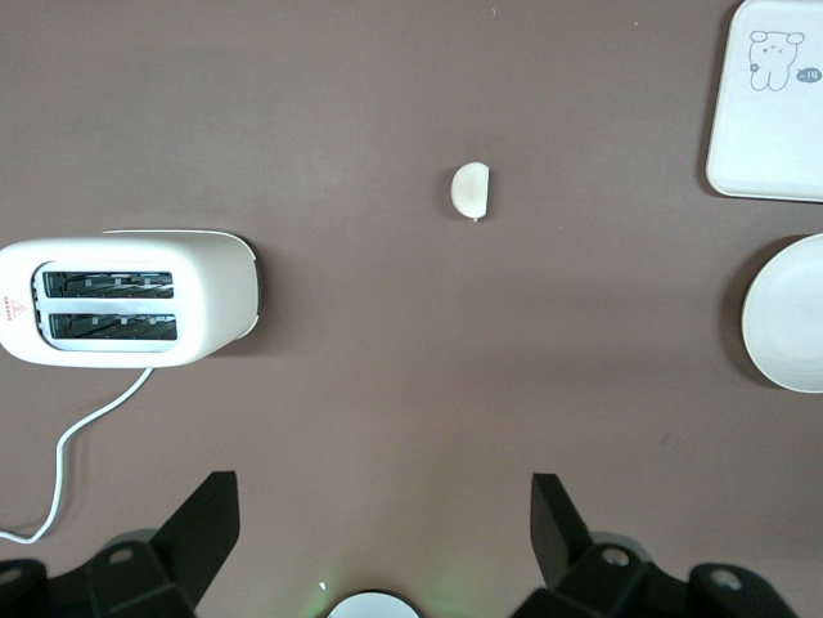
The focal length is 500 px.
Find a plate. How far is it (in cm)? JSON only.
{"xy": [785, 299], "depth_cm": 61.3}
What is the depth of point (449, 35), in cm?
57.3
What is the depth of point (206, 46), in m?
0.582
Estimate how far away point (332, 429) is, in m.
0.666
